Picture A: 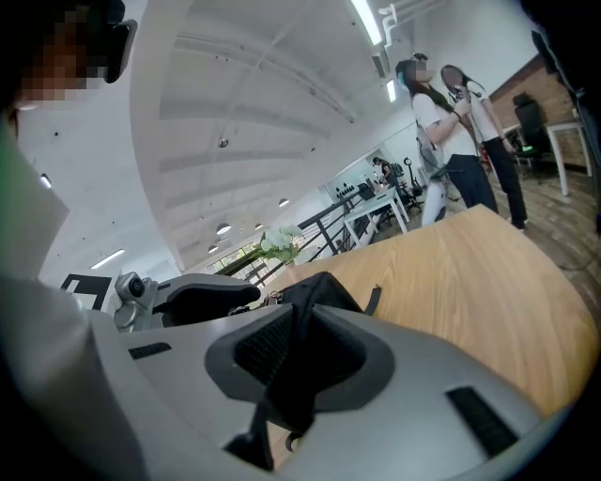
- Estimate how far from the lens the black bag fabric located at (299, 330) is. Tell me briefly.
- Approximately 3.9 inches.
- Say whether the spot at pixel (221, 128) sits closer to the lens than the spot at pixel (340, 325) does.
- No
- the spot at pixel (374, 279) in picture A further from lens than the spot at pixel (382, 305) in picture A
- Yes
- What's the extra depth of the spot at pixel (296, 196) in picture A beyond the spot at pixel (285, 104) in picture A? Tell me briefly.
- 138.5 inches, approximately.
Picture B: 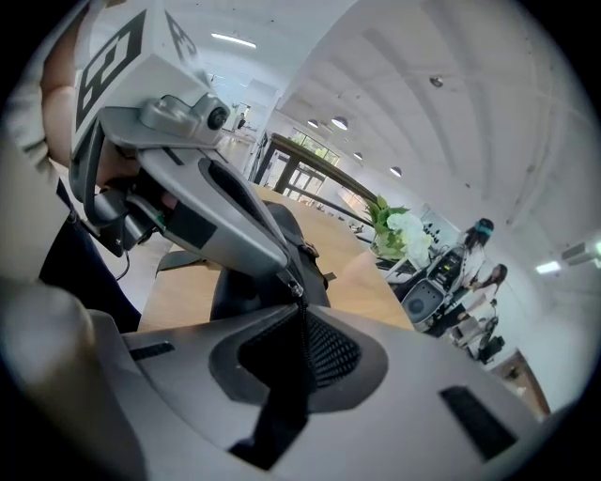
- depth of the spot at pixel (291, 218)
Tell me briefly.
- 9.8 inches, roughly.
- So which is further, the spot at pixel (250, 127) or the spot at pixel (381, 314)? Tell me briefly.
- Probably the spot at pixel (250, 127).
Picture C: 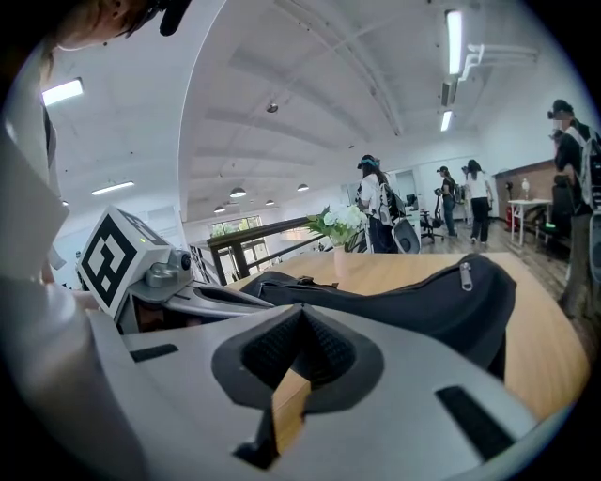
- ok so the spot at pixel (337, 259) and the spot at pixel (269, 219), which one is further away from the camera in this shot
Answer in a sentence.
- I'd go with the spot at pixel (269, 219).
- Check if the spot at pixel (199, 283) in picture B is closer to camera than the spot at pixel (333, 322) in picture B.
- No
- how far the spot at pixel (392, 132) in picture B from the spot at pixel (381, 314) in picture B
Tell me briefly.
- Best guess: 220.0 inches.
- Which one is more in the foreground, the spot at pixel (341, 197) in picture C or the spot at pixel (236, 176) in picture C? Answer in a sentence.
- The spot at pixel (236, 176) in picture C is closest.
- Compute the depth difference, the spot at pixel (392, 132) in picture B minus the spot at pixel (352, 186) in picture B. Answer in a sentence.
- The gap is 106.2 inches.
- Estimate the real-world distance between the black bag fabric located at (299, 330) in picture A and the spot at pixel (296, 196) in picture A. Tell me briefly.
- ~244.9 inches
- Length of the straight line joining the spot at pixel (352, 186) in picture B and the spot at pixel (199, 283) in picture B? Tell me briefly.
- 37.6 inches
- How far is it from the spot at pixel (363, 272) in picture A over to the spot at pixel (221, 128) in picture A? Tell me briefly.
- About 140.0 inches apart.
